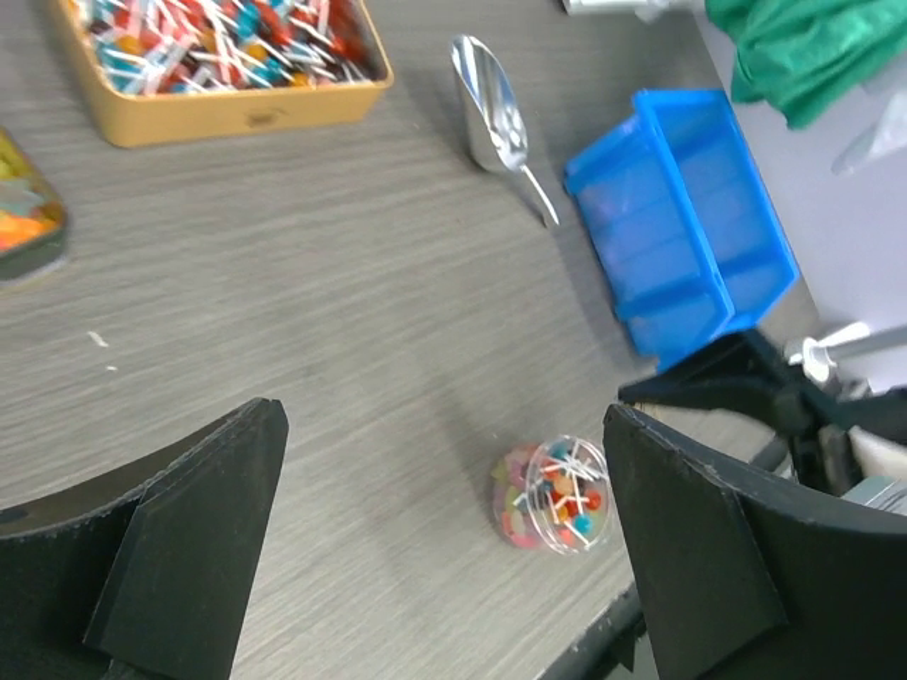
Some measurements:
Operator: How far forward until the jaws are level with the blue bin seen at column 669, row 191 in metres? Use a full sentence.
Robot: For the fingertips to be even with the blue bin, the arm must advance 0.315 metres.
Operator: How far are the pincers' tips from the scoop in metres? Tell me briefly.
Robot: The scoop sits 0.360 metres from the gripper's fingertips.
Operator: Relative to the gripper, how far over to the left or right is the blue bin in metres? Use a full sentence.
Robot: Measured sideways from the fingers, the position of the blue bin is 0.188 metres to the right.
